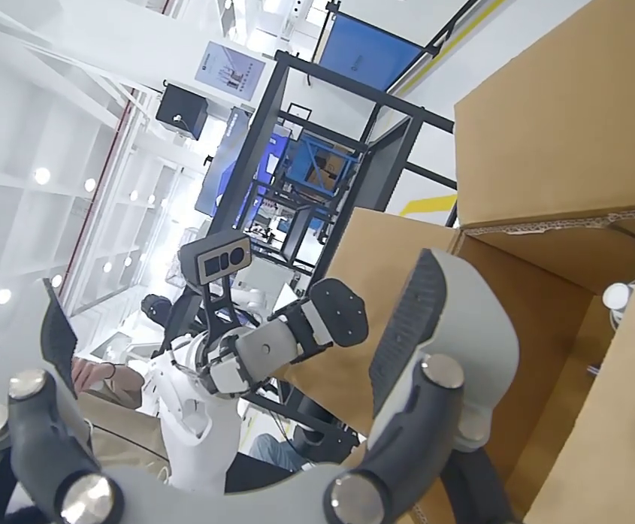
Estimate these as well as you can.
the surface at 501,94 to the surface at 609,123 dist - 10 cm
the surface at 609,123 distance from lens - 22 cm
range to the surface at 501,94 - 30 cm
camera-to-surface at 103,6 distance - 304 cm
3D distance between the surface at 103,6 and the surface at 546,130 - 431 cm
